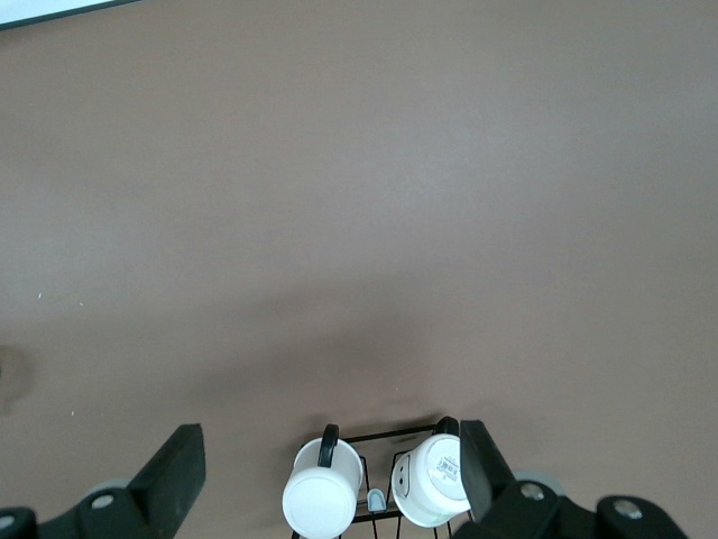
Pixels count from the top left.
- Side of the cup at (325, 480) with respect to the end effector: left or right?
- Left.
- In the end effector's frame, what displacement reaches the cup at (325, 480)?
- Left: 2.8 centimetres, then down: 21.8 centimetres, then forward: 31.1 centimetres.
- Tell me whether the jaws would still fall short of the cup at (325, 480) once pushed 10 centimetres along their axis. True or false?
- True.
